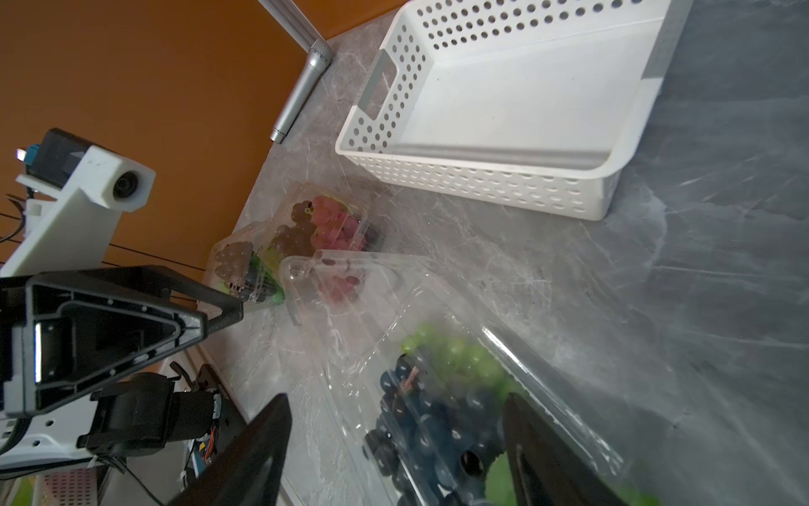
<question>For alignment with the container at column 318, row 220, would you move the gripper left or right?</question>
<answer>Looks like left.</answer>
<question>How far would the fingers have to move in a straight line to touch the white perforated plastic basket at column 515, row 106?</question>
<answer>About 327 mm from the white perforated plastic basket at column 515, row 106.</answer>
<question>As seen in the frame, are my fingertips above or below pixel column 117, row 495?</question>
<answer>The fingertips appear above pixel column 117, row 495 in the frame.</answer>
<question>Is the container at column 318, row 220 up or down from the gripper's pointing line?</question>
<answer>To aim directly at the container at column 318, row 220, the end effector must shift, in its own frame, down.</answer>
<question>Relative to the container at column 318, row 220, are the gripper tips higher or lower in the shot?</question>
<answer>In the shot, the gripper tips appear lower than the container at column 318, row 220.</answer>
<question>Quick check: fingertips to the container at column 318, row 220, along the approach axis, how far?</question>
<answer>266 mm ahead.</answer>
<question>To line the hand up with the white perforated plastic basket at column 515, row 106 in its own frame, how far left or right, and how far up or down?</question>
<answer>In the gripper's frame, pointing the fingers straight at the white perforated plastic basket at column 515, row 106 calls for a shift of 132 mm to the right and 77 mm up.</answer>
